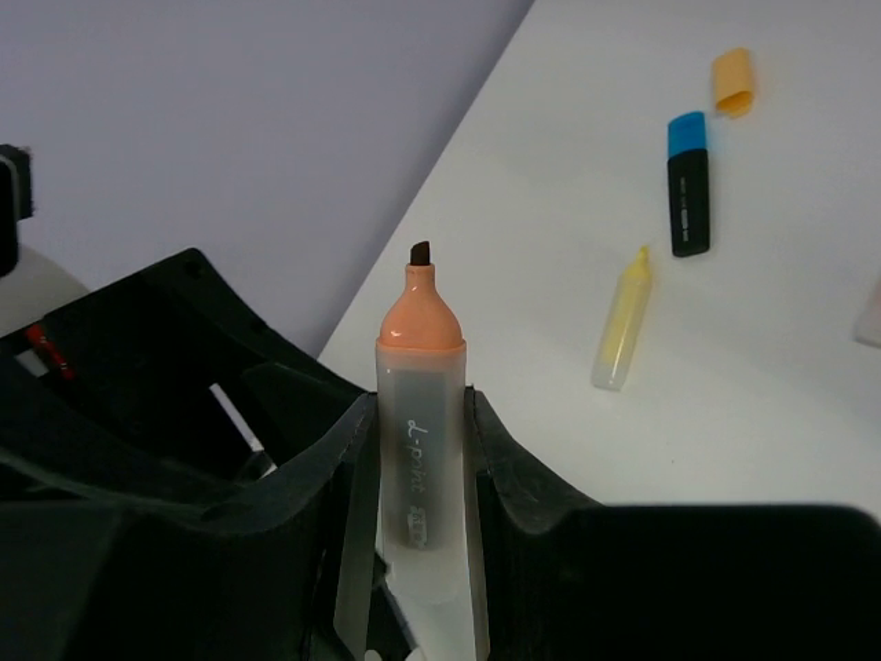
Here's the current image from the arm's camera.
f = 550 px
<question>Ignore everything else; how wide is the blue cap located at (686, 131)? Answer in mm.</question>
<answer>Around 24 millimetres</answer>
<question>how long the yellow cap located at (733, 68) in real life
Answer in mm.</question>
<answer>Around 45 millimetres</answer>
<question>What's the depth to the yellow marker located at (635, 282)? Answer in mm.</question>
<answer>Around 369 millimetres</answer>
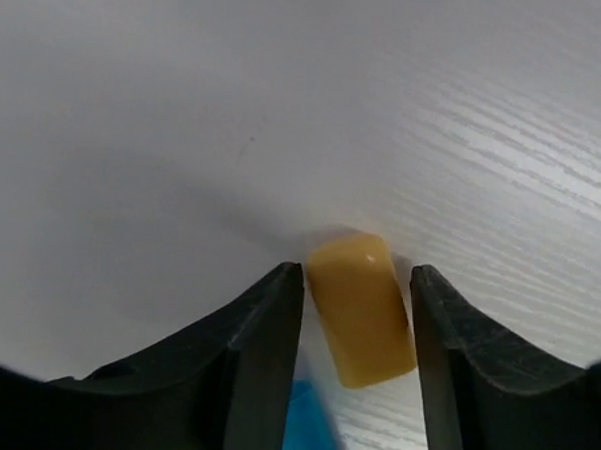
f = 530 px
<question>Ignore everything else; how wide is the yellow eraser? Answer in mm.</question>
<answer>Around 22 millimetres</answer>
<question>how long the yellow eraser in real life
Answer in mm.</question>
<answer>Around 40 millimetres</answer>
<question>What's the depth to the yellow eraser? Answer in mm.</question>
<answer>Around 137 millimetres</answer>
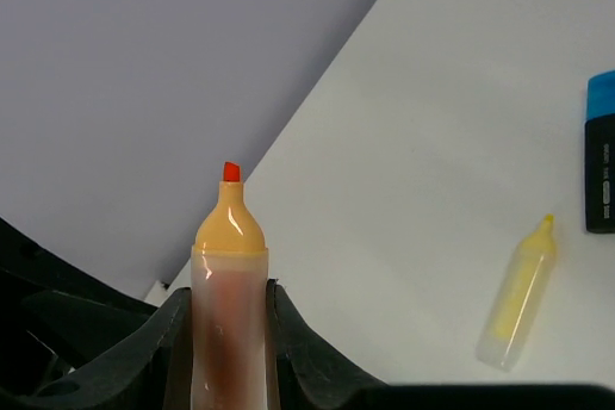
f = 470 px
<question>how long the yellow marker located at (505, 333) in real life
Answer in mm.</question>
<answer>Around 103 millimetres</answer>
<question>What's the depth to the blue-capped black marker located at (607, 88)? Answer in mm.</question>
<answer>Around 292 millimetres</answer>
